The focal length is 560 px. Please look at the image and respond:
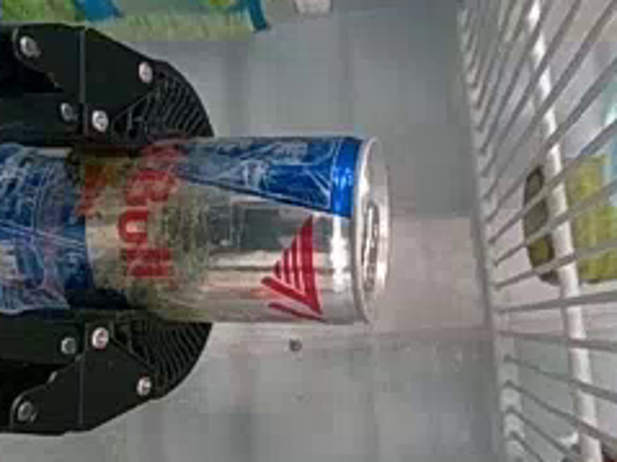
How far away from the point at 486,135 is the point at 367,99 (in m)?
0.107

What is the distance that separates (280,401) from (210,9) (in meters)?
0.272

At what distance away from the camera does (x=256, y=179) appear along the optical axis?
0.145 meters

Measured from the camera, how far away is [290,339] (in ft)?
1.389

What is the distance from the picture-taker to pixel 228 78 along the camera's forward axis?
0.471 meters

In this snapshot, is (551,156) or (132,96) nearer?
(132,96)

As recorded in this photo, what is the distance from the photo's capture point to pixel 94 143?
14.9 cm

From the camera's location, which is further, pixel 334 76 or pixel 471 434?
pixel 334 76

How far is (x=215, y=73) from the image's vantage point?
474mm

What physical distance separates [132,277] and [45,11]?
0.753ft

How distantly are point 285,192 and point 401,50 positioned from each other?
0.343m

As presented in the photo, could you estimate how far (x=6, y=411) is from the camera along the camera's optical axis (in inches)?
4.57

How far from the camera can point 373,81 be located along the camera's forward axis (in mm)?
447

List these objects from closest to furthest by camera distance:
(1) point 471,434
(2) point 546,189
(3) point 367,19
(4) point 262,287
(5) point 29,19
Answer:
(4) point 262,287 < (2) point 546,189 < (5) point 29,19 < (1) point 471,434 < (3) point 367,19

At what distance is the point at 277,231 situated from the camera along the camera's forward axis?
139mm

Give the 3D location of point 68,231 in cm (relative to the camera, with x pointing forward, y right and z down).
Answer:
(15.6, -6.1, 0.0)

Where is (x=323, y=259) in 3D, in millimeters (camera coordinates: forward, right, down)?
(136, 4, 7)
